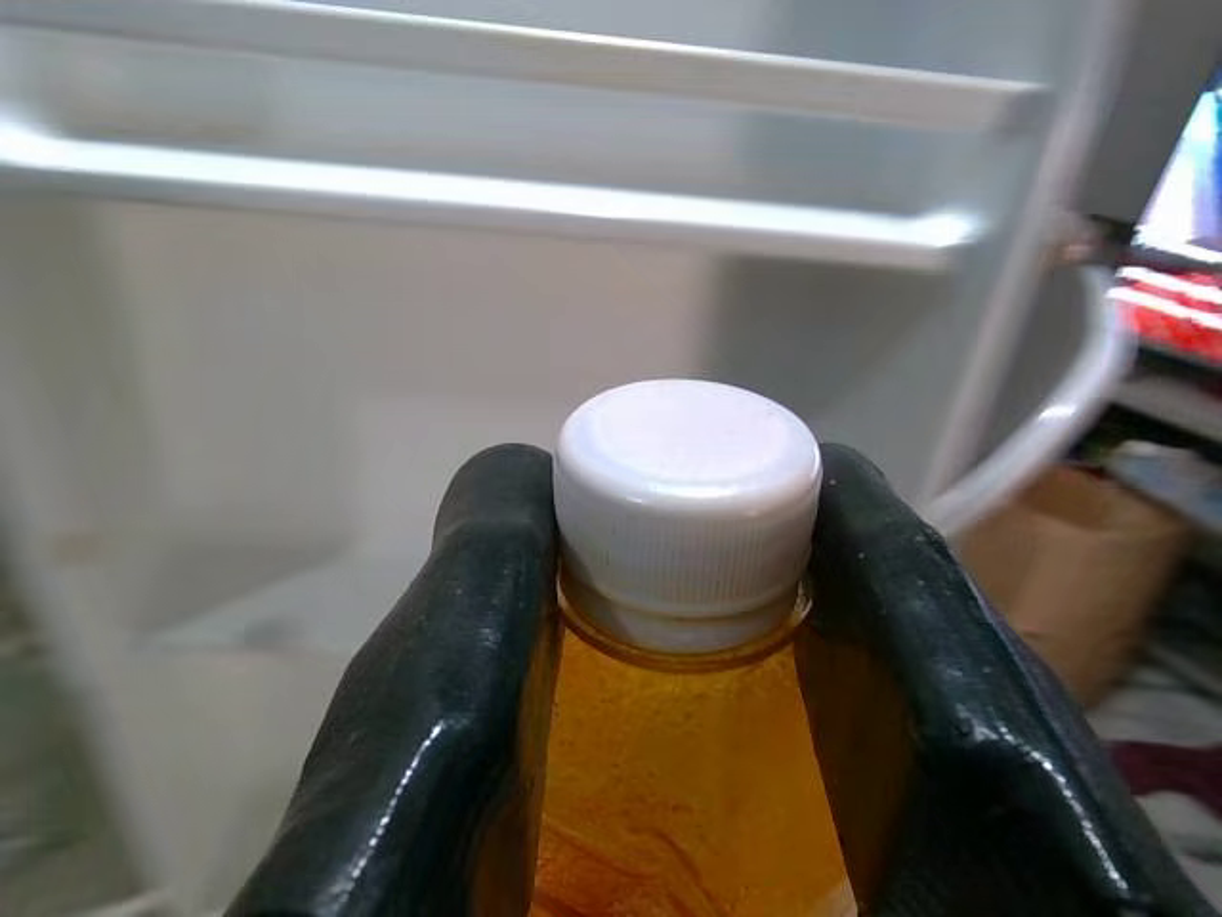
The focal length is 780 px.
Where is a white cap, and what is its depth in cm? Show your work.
Location: (684, 476)
Opposite edges: (558, 516), (814, 516)
Apparent span = 814 - 558 = 256 px
Physical span ≈ 2.6 cm
Depth = focal length * physical span / apparent span = 780 * 2.6 / 256 = 7.9 cm
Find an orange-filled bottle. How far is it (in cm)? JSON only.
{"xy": [684, 803], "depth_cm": 9.0}
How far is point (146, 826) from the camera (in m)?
0.38
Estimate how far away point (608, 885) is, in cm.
9.6
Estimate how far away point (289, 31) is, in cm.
21.9
